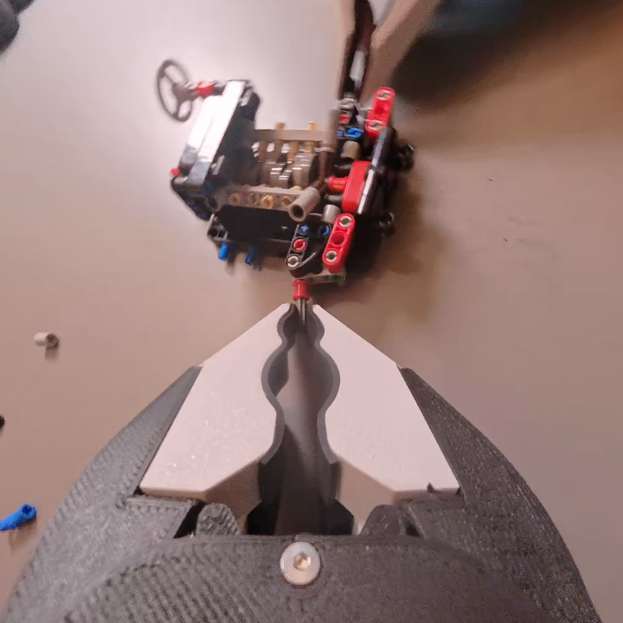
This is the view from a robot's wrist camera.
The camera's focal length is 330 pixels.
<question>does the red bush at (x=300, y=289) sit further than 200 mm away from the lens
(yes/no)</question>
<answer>No.</answer>
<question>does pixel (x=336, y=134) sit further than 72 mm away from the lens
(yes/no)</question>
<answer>Yes.</answer>
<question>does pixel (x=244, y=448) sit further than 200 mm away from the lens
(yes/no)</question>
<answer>No.</answer>
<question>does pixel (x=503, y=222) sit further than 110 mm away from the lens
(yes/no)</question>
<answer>Yes.</answer>
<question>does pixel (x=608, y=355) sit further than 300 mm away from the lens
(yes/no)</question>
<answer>No.</answer>
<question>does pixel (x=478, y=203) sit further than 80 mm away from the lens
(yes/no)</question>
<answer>Yes.</answer>
